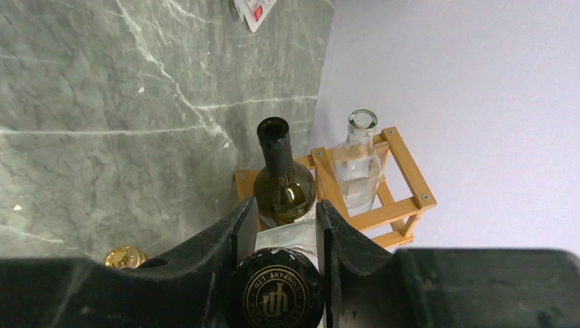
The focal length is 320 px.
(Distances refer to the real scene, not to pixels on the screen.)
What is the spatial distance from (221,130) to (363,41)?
289 mm

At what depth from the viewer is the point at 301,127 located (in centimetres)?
55.6

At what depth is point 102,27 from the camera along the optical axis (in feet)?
0.646

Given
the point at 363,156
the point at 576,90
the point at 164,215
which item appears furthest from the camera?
the point at 576,90

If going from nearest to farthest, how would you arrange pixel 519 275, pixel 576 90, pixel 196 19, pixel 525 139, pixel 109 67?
pixel 519 275
pixel 109 67
pixel 196 19
pixel 576 90
pixel 525 139

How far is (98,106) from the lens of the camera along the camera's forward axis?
21.4cm

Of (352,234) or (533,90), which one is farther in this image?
(533,90)

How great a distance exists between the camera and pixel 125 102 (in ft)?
0.759

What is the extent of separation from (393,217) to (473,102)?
0.778ft

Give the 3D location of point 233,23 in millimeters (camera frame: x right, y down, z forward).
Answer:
(-53, -132, 297)

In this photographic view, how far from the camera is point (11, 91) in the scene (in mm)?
169

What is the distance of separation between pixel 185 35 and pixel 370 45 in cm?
33.0

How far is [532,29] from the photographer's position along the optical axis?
0.391 m

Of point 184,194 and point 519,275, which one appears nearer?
point 519,275

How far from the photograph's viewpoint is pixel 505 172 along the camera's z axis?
0.480 m

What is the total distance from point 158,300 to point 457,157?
1.783 ft

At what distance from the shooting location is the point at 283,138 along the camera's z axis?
0.909 feet

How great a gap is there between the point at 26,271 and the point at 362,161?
34.7 cm

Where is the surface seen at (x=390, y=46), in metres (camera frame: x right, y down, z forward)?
(0.156, -0.182, 0.481)

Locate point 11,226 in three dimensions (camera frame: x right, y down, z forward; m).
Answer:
(-0.170, 0.038, 0.196)

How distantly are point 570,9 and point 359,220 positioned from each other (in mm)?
360

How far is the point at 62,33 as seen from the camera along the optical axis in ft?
0.588

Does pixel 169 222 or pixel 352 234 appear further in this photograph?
pixel 169 222
